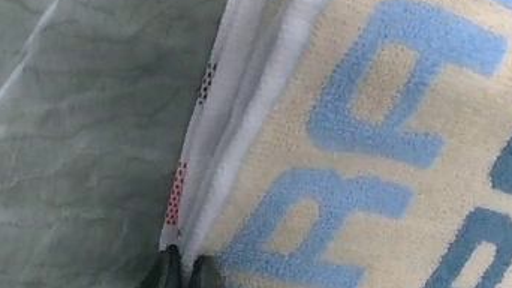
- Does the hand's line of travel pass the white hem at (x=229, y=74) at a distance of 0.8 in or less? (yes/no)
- no
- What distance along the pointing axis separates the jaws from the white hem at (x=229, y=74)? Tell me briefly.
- To be level with the white hem at (x=229, y=74), the gripper must still advance 26 mm.
